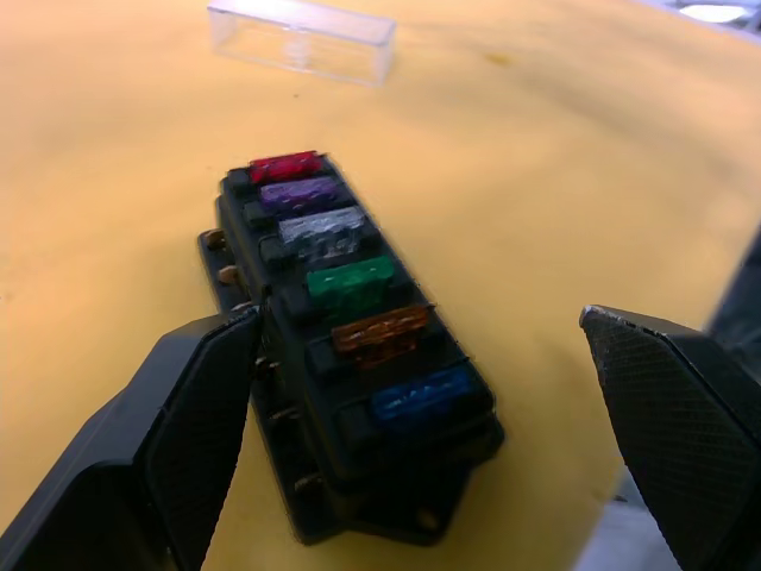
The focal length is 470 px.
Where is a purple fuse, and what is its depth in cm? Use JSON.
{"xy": [300, 196], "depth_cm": 12.8}
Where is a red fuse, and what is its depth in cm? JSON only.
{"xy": [300, 165], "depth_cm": 14.0}
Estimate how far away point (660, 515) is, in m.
0.07
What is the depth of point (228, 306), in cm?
12.9
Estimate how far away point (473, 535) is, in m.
0.10
